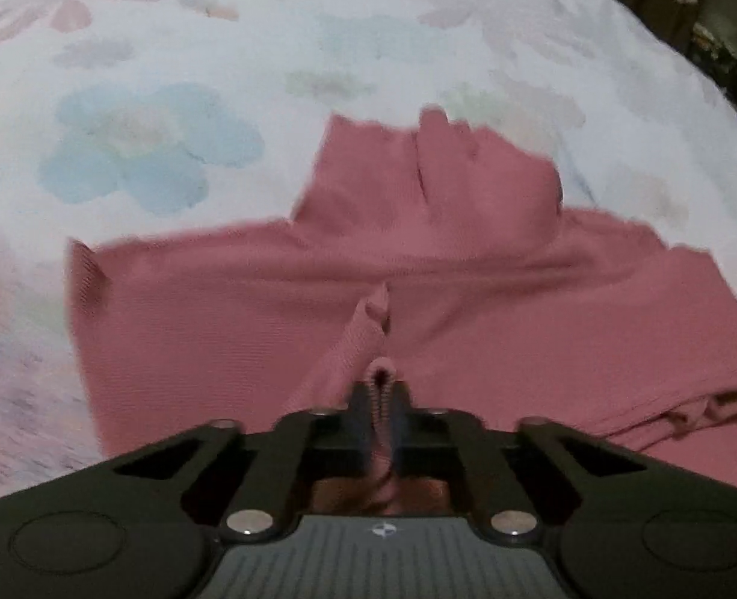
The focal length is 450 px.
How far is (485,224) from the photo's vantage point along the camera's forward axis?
0.247 m

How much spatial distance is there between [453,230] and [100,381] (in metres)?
0.192

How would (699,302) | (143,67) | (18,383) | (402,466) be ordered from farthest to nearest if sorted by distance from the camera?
(143,67) → (699,302) → (18,383) → (402,466)

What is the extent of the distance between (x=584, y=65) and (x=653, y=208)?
0.310 m

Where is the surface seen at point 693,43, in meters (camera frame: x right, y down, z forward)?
(1.191, -0.934, 1.120)

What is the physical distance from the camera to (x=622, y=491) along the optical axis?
63 millimetres

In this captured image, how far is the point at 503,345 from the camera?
7.81 inches

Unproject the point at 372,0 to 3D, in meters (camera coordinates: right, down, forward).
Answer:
(0.002, -0.400, 0.505)

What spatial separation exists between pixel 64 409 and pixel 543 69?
575 millimetres

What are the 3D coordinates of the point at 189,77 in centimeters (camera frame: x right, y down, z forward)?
(-15.1, -18.3, 31.9)

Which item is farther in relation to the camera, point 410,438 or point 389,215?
point 389,215

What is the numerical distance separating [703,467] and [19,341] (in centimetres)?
33.7

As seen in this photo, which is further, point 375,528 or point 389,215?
point 389,215

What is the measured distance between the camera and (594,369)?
0.640 ft

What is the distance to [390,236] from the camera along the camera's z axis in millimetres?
237

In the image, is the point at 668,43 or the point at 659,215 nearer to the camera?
the point at 659,215

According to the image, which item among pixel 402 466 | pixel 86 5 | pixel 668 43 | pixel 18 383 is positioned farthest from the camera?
pixel 668 43

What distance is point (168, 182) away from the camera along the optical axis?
0.813ft

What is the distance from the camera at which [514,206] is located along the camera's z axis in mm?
255

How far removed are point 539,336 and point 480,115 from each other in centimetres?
23.5

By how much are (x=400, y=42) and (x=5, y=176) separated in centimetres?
39.8

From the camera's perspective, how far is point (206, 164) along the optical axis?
26.3 centimetres

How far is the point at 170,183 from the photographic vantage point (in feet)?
0.812
